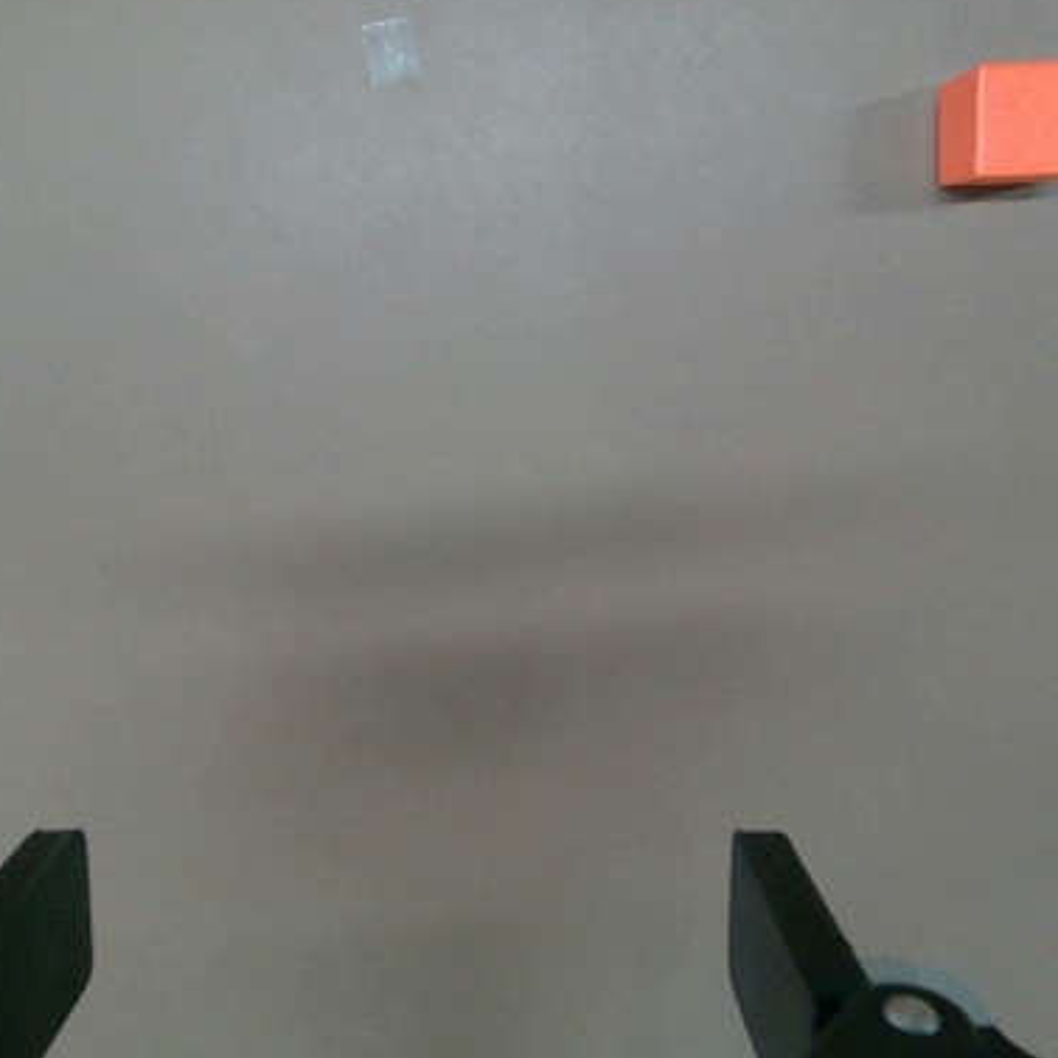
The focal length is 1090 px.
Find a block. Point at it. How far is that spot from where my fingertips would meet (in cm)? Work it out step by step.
Where the fingertips would meet: at (414, 853), depth ≈ 16.4 cm
Block: at (1014, 122), depth ≈ 48.0 cm
Ahead = object depth − fingertip depth = 48.0 − 16.4 = 31.6 cm
Right of the fingertips ≈ 24.7 cm
Down from the fingertips ≈ -20.4 cm
Distance = √(ahead² + right² + down²) = √(31.6² + 24.7² + (-20.4)²) = 45.0 cm
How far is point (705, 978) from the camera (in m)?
0.588
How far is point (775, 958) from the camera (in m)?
0.126
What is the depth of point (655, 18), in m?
0.520
